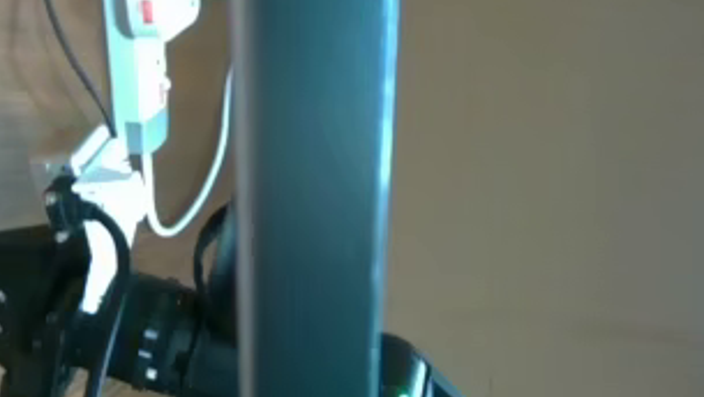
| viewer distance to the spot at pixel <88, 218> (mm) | 336 |
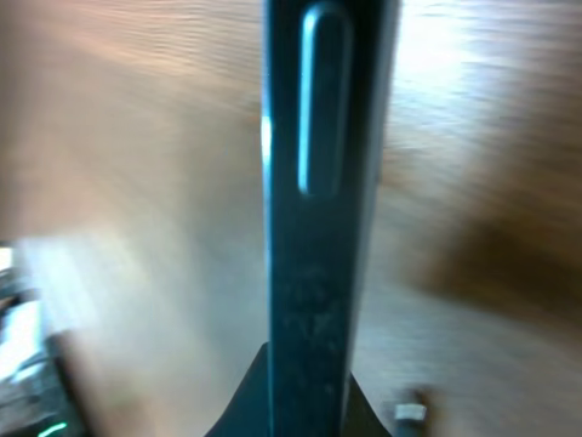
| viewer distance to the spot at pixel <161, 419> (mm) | 288 |
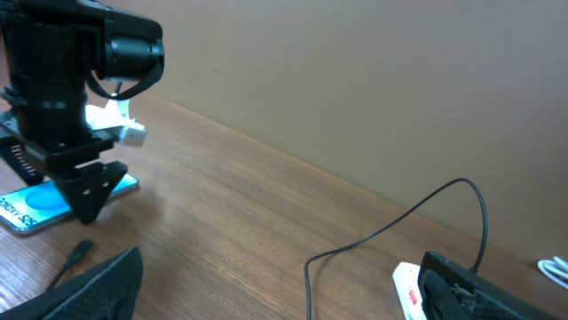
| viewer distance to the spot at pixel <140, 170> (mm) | 446 |
